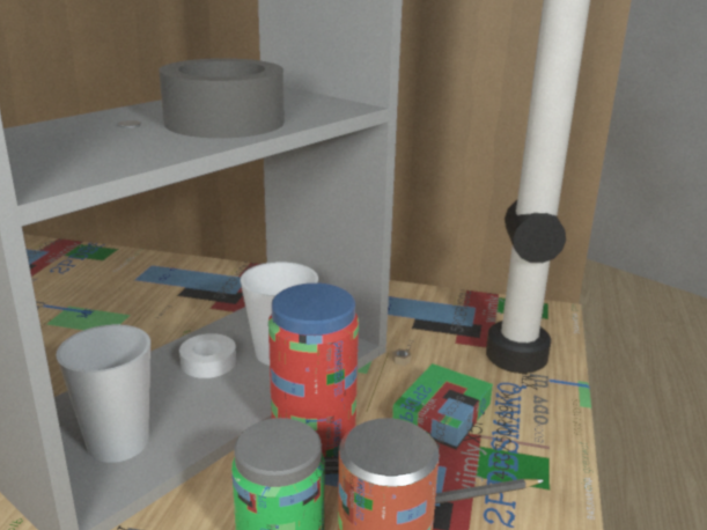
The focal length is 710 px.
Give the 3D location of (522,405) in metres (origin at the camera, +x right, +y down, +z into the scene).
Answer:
(0.180, 0.150, 0.762)

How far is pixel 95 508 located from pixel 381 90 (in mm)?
464

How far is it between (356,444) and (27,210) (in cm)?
28.0

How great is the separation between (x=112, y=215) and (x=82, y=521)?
0.741m

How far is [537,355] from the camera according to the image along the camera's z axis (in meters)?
0.804

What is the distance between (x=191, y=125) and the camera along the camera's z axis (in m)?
0.603

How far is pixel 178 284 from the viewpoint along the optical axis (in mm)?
1000

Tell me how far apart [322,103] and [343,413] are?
0.311 m

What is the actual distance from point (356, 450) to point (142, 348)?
24.3 centimetres

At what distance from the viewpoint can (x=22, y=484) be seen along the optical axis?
58.3cm

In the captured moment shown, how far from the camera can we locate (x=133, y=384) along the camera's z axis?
621 mm

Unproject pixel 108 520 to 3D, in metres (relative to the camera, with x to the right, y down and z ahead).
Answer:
(-0.202, 0.210, 0.591)

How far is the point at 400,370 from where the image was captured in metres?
0.816

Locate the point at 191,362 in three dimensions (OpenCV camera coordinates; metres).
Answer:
(-0.173, 0.105, 0.767)

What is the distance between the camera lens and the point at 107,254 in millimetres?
1085

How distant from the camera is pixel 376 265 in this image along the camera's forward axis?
797 mm

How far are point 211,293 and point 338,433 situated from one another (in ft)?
1.241

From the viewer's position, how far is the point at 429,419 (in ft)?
2.289
